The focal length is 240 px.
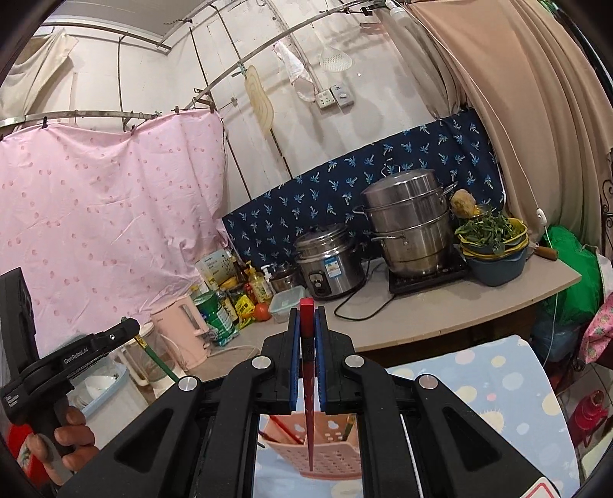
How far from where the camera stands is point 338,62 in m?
0.762

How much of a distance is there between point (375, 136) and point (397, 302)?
79.1cm

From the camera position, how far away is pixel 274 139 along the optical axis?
1.167 metres

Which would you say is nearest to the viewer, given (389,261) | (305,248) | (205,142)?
(389,261)

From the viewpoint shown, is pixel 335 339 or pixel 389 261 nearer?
pixel 335 339

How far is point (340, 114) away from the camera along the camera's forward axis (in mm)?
1027

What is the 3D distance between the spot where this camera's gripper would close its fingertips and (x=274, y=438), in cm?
29.4

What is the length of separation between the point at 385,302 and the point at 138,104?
1.673 metres

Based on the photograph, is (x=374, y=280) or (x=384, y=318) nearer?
(x=384, y=318)

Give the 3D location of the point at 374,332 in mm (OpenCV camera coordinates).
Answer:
(183, 208, 619)

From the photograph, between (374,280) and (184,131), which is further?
(184,131)

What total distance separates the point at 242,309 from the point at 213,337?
0.219 metres

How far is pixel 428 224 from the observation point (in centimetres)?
63.4

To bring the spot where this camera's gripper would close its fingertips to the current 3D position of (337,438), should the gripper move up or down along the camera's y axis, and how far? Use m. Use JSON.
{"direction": "down", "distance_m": 0.267}

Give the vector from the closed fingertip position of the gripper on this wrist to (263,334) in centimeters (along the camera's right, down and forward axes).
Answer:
(-17.0, 25.6, 73.5)

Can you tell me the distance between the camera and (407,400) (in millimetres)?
61

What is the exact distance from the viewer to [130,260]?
0.732m

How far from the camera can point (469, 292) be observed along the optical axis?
57.2cm

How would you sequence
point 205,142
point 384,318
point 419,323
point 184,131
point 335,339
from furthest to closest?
1. point 205,142
2. point 184,131
3. point 384,318
4. point 419,323
5. point 335,339

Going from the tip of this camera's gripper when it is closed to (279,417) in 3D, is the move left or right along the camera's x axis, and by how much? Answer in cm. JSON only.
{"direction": "left", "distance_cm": 4.7}

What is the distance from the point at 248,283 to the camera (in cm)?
114.0

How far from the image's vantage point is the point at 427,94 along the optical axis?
32.40 inches

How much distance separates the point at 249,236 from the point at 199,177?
0.437 metres

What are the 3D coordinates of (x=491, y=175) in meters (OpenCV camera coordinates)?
(0.746, -0.334, 0.708)

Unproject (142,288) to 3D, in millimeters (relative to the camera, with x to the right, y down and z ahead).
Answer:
(-656, 122, 772)

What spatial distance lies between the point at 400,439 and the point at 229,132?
1.503 metres

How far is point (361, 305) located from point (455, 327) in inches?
14.10
